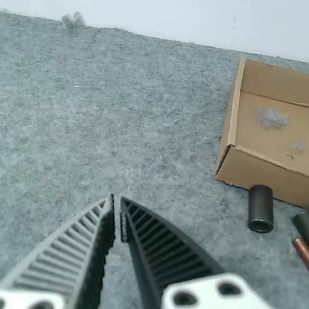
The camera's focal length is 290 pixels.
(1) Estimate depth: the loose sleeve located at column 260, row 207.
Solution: roughly 209 mm
